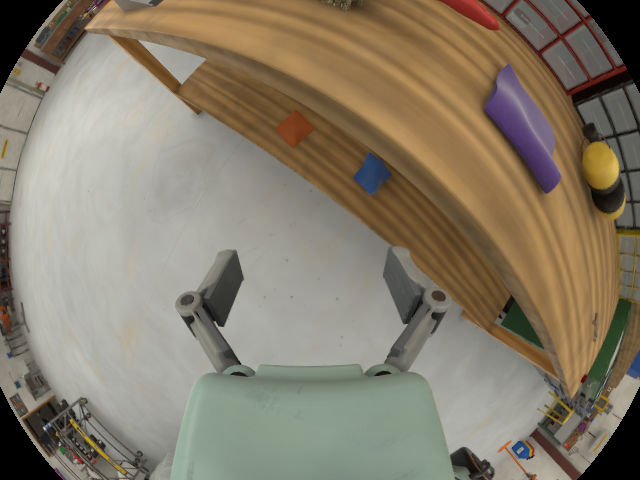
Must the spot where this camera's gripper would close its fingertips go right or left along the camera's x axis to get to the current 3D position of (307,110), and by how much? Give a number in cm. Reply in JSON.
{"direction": "left", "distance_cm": 4.4}

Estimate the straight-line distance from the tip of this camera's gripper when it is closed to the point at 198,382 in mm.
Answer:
100

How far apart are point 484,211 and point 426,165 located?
67 millimetres

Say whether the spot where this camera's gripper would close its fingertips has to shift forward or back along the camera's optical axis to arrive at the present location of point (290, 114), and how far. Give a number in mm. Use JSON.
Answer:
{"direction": "forward", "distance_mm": 584}

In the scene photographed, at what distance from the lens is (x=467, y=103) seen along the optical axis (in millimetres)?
133

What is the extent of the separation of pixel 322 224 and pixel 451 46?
927 mm

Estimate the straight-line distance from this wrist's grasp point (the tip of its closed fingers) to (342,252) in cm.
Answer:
91.9

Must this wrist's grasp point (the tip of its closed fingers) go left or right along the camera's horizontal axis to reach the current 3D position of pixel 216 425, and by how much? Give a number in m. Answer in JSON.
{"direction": "left", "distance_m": 0.020}

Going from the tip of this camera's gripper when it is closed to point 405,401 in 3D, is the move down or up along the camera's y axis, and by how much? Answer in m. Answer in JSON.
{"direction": "down", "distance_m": 0.026}

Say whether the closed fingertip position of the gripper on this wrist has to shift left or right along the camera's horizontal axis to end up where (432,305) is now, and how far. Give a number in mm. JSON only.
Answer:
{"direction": "right", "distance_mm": 56}

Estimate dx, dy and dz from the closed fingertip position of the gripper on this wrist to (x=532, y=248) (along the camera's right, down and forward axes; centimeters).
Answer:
(22.8, -0.6, 0.7)

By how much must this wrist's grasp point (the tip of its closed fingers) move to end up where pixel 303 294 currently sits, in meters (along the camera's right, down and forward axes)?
(-0.079, 0.263, 0.922)

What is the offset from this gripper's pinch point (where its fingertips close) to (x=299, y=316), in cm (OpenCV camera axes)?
(-10.3, 38.8, 92.9)

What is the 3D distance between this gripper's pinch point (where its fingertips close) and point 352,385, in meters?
0.093

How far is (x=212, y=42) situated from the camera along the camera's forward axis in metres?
0.125

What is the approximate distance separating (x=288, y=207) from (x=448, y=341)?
128.8 cm

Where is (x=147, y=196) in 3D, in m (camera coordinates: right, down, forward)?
(-1.091, -0.275, 1.010)

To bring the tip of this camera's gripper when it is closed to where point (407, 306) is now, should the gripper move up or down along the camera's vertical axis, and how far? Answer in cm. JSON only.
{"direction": "down", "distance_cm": 1.9}

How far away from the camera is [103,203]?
100.3 cm

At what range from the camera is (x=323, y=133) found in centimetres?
73.5
